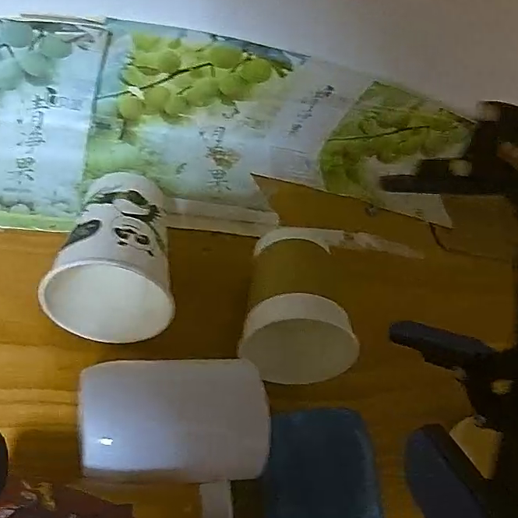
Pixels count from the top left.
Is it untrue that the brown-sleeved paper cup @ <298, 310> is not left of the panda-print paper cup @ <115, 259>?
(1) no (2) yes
1
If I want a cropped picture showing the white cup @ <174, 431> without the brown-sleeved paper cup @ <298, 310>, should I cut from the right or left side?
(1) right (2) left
1
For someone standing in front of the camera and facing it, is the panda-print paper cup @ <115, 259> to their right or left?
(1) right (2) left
1
